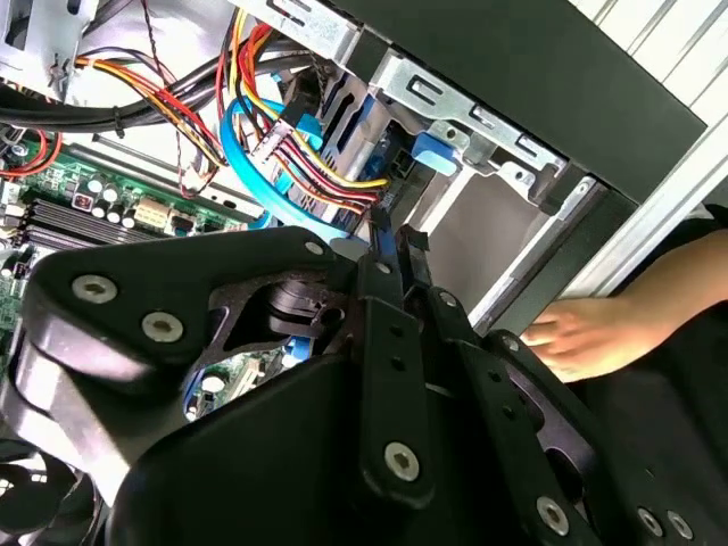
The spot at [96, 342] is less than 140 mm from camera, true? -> yes
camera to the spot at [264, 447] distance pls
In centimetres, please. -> 6.5 cm
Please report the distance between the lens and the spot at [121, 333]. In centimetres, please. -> 6.4 cm
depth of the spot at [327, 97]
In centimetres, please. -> 25.2 cm
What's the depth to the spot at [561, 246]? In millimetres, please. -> 187 mm
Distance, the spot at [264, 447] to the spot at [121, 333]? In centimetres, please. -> 2.6 cm
